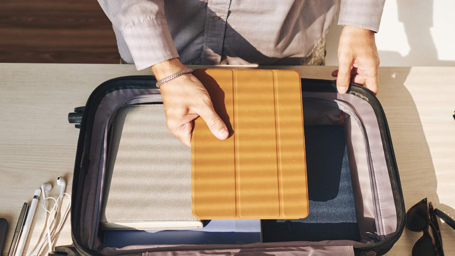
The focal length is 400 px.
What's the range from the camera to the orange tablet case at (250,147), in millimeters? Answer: Approx. 647 millimeters.
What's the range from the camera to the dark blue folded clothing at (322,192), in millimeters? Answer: Approx. 757 millimeters.
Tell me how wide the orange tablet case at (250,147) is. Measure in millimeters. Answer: Approx. 181 millimeters.
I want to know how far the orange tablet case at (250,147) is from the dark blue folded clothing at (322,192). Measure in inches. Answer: Approx. 7.4 inches.
